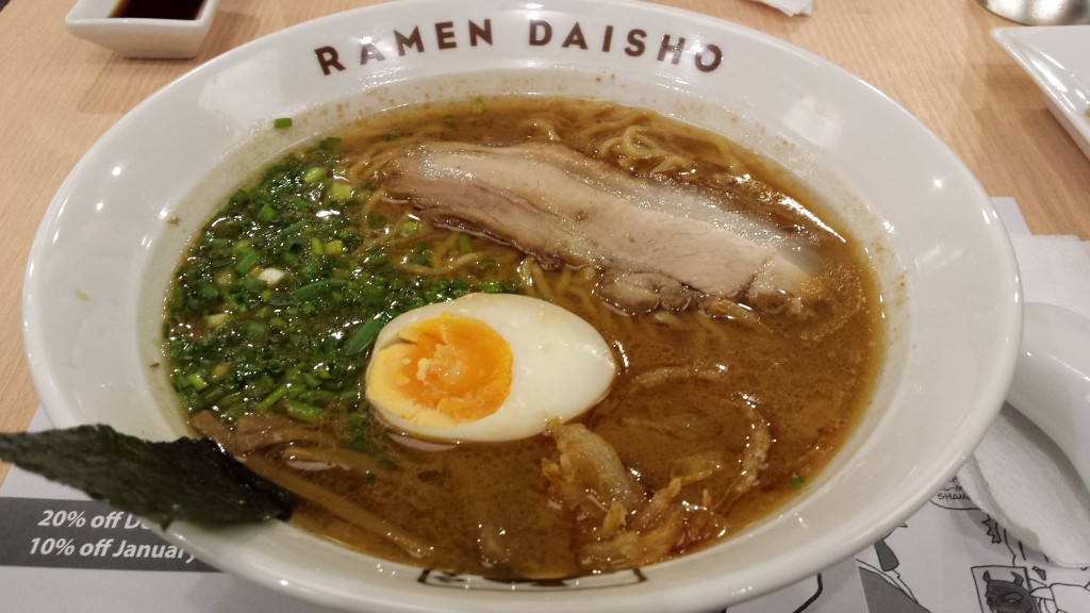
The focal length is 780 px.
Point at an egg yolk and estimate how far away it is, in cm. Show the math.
Location: (447, 367)
Edges: (368, 374), (510, 369)
Size in the image = sqrt((510 - 368)^2 + (374 - 369)^2) = 142 px
Real size ≈ 3.1 cm
Depth = focal length * real size / size in the image = 780 * 3.1 / 142 = 17.0 cm
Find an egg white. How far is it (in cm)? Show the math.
Location: (535, 375)
Edges: (367, 375), (614, 361)
Size in the image = sqrt((614 - 367)^2 + (375 - 361)^2) = 247 px
Real size ≈ 5.6 cm
Depth = focal length * real size / size in the image = 780 * 5.6 / 247 = 17.7 cm
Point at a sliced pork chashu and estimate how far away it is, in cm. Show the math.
Location: (603, 220)
Edges: (394, 165), (809, 276)
Size in the image = sqrt((809 - 394)^2 + (276 - 165)^2) = 430 px
Real size ≈ 11.6 cm
Depth = focal length * real size / size in the image = 780 * 11.6 / 430 = 21.0 cm
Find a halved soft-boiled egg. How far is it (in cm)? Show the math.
Location: (488, 367)
Edges: (365, 377), (611, 359)
Size in the image = sqrt((611 - 365)^2 + (377 - 359)^2) = 247 px
Real size ≈ 5.5 cm
Depth = focal length * real size / size in the image = 780 * 5.5 / 247 = 17.4 cm
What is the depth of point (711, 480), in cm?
16.0
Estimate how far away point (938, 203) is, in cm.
17.2
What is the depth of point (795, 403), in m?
0.173
